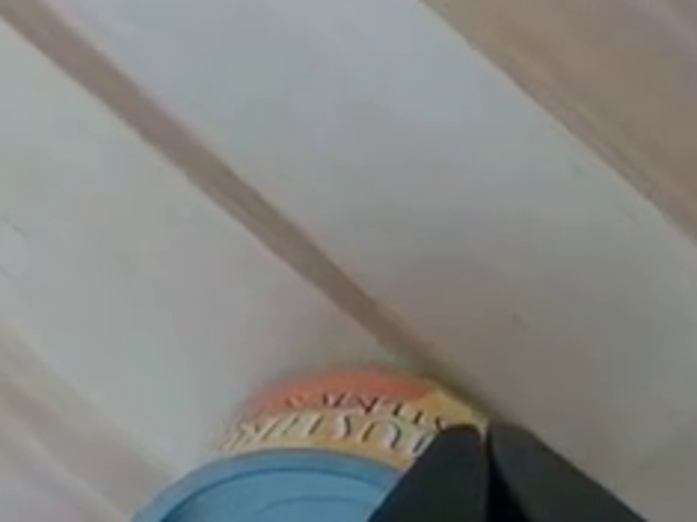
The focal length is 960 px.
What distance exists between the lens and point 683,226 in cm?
14.6

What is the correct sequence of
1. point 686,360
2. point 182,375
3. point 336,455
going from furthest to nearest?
point 182,375 > point 686,360 > point 336,455

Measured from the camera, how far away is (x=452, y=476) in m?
0.089

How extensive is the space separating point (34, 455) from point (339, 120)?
9.2 centimetres

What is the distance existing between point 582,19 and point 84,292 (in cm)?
9.7

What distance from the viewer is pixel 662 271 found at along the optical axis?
0.489 ft

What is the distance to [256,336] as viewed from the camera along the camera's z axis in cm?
16.9

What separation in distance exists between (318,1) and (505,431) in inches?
3.04

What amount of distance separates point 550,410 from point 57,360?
90 mm

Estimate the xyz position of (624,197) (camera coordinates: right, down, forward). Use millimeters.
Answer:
(42, -10, 147)

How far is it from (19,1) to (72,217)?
0.120 ft

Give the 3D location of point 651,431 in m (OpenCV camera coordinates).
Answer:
(0.050, 0.028, 0.157)

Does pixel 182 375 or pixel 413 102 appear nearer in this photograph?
pixel 413 102

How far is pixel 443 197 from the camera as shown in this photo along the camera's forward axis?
15.4cm

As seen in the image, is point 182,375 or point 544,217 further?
point 182,375

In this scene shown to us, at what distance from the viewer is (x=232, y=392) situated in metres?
0.174

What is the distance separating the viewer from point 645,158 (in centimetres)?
14.5

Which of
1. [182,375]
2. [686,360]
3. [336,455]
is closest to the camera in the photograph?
[336,455]

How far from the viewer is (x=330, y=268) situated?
0.162 m

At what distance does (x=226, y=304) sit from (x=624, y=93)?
74 millimetres

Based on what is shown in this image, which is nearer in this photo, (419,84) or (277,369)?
(419,84)

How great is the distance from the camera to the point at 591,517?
0.079 metres

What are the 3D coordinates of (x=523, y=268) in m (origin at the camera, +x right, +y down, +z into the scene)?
(0.028, 0.001, 0.154)
